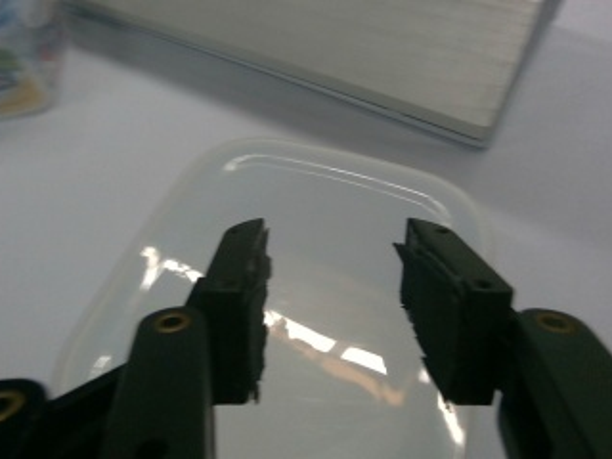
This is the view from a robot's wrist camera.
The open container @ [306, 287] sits 200 millimeters from the camera.
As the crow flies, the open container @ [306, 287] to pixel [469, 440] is 91 millimeters.
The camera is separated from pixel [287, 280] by 203 millimeters.
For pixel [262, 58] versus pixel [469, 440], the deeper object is pixel [262, 58].
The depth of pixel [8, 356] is 187 millimeters.
